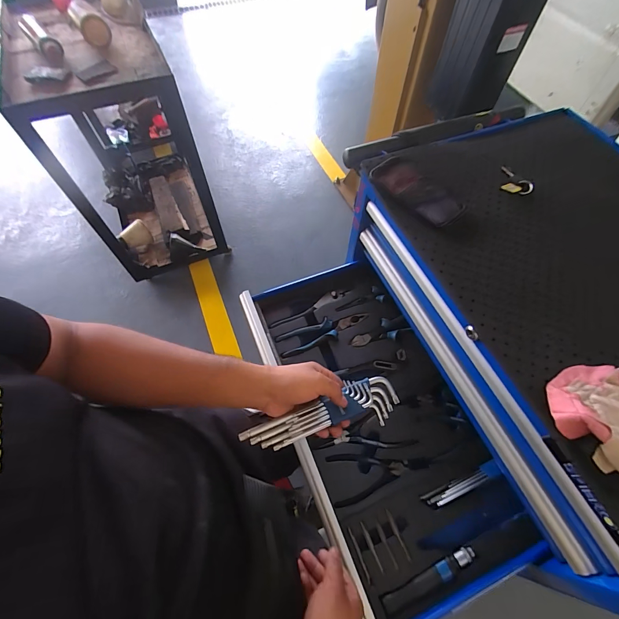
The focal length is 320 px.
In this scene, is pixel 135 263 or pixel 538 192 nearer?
pixel 538 192

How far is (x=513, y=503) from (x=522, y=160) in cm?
60.4

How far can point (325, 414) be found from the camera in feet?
1.464

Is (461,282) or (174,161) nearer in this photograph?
(461,282)

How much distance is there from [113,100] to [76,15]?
1.338ft

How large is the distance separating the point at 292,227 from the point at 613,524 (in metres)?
1.659

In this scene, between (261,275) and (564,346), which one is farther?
(261,275)

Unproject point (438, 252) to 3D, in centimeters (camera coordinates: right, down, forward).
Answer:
(19.0, -8.4, 47.5)

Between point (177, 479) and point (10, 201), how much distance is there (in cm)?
249.0

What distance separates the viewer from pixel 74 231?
182.3 cm

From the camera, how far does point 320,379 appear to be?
424mm

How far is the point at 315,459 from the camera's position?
1.798 ft

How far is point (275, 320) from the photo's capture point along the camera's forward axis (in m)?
0.689

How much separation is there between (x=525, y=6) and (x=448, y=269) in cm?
112.8

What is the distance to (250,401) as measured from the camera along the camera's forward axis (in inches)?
16.48

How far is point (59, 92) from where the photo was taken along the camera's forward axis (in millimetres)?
961

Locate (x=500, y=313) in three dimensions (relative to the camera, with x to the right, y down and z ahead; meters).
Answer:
(0.255, 0.006, 0.431)

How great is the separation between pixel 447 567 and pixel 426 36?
1.654 meters

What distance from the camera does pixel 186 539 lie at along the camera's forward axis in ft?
0.885

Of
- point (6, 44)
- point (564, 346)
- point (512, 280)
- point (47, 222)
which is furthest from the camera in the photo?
point (47, 222)

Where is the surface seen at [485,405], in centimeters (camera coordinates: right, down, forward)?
(28.4, 15.6, 52.4)

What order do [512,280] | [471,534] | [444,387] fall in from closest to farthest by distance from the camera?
[512,280]
[471,534]
[444,387]

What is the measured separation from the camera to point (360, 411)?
458 millimetres
